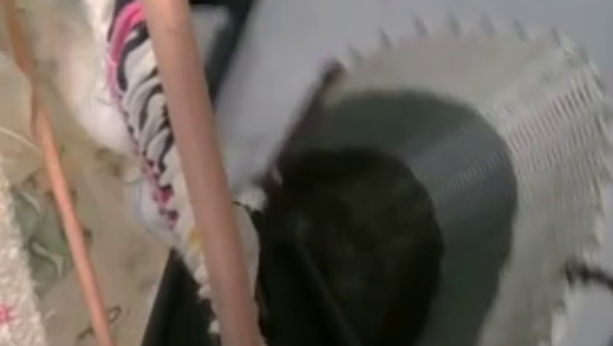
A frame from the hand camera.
Of the surface at [599, 22] and the surface at [251, 73], the more distant from the viewpoint is the surface at [599, 22].
Between the surface at [370, 1] and the surface at [251, 73], the distance is 27 centimeters.
The camera's distance to the surface at [370, 1] comes out to 130 centimeters.
With the surface at [548, 90] set to zero depth, the surface at [529, 15] sits at 55 centimeters.
The distance from the camera to the surface at [552, 175] is 84 centimeters.
As the crow flies, the surface at [552, 175] to the surface at [529, 15] is 63 centimeters.
From the lens, the surface at [306, 39] is about 123 centimeters away.
The actual distance between the surface at [306, 39] and the surface at [548, 90] is close to 49 centimeters.
